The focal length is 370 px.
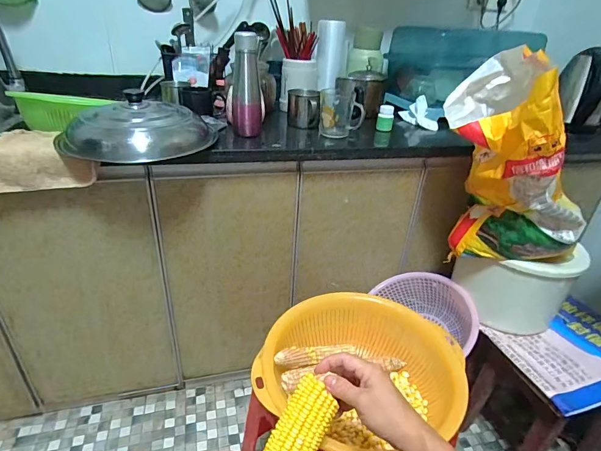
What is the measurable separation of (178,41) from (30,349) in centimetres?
92.2

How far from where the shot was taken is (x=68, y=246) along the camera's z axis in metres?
0.854

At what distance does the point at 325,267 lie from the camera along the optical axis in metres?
1.073

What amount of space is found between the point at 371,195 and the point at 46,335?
0.907m

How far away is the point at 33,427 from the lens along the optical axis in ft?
3.387

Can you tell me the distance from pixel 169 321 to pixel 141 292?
119 millimetres

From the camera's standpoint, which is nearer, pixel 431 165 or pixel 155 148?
pixel 155 148

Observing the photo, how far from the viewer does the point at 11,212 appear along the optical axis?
30.82 inches

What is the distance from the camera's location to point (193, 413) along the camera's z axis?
110.6 centimetres

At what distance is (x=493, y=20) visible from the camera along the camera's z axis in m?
1.331

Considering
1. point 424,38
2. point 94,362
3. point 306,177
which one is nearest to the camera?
point 306,177

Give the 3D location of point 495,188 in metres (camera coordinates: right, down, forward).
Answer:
(0.455, -0.086, 0.861)

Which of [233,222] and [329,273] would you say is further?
[329,273]

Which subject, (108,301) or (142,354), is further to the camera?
(142,354)

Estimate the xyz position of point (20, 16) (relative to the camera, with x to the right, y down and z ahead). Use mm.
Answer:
(-762, -569, 1010)

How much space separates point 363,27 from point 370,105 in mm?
304

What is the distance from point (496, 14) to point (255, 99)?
104.1 centimetres

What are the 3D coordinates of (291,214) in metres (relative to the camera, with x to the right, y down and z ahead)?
(-0.024, -0.029, 0.961)

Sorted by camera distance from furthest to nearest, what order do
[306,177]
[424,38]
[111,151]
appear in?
[424,38] > [306,177] > [111,151]

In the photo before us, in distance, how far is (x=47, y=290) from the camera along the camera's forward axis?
0.886m

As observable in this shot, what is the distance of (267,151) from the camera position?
0.827 metres

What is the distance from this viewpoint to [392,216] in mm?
1038

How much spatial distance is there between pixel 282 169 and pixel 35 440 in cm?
98.9
